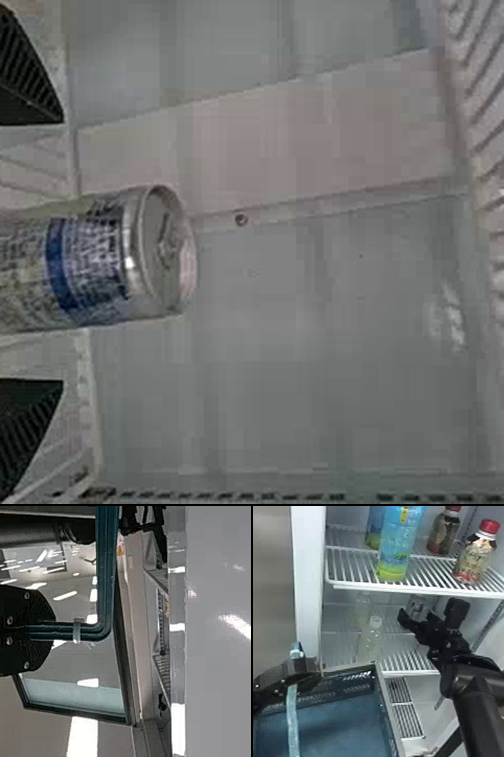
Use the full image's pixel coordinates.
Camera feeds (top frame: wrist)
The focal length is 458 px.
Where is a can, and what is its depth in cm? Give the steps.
Pixel: (0, 261)
Endpoints: (21, 207), (39, 330)
Span in pixels = √((39 - 21)² + (330 - 207)²) = 124 px
Physical span ≈ 5.0 cm
Distance from the camera = focal length × physical span / span in pixels = 458 × 5.0 / 124 = 18.5 cm
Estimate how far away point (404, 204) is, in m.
0.306
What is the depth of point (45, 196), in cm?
35.0
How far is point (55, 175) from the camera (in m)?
0.354
